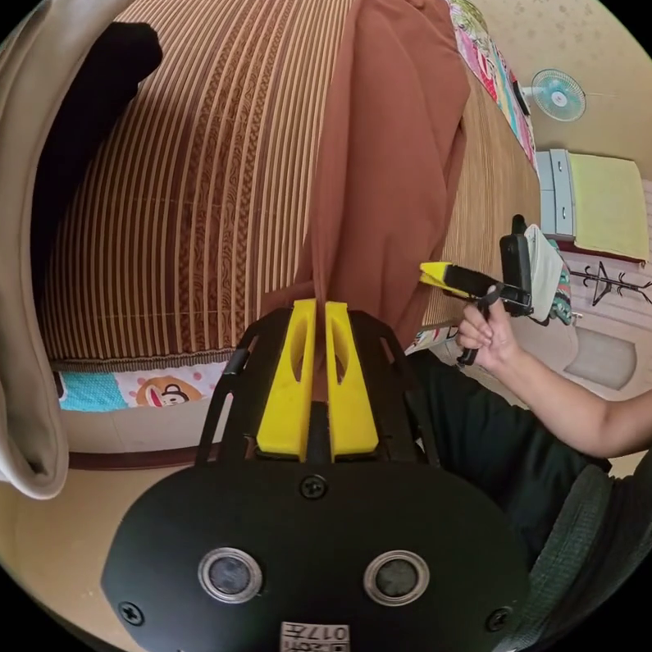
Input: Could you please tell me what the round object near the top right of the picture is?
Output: It is an electric fan with bluish-green blades.
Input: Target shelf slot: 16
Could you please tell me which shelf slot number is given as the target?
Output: Slot 16
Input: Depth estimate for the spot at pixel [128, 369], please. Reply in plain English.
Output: In this image, the depth of the spot at pixel [128, 369] is roughly 18.8 centimetres.
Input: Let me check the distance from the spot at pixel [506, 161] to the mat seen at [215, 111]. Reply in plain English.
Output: From the spot at pixel [506, 161] to the mat seen at [215, 111] it is 91.0 centimetres.
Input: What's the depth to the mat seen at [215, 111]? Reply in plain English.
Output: Measured from the camera, the mat seen at [215, 111] is 15.4 centimetres away.
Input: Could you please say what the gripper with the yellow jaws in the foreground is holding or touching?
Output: A reddish-brown cloth
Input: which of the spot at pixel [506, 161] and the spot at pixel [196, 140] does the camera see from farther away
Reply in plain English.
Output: Ranking the spot at pixel [506, 161] and the spot at pixel [196, 140] by depth, the farther comes out as the spot at pixel [506, 161].
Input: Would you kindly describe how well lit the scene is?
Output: The room is fairly evenly and brightly lit, with objects clearly visible.
